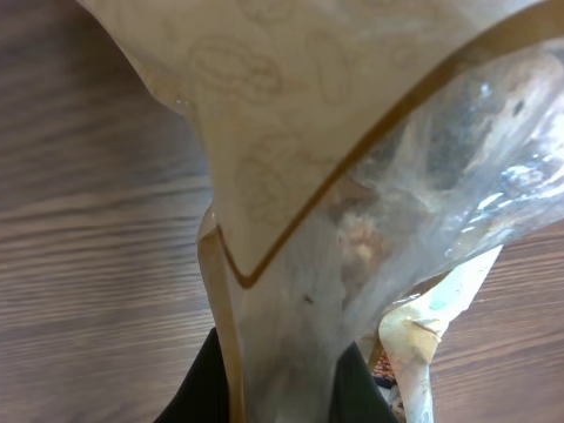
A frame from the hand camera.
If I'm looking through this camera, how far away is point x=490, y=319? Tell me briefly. Looking through the camera, point x=490, y=319 is about 239 mm away.
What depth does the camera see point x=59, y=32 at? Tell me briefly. The depth of point x=59, y=32 is 123 mm.
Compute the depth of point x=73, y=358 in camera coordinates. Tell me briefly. From where the picture was taken, point x=73, y=358 is about 219 mm away.
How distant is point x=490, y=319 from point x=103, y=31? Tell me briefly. Point x=103, y=31 and point x=490, y=319 are 255 mm apart.
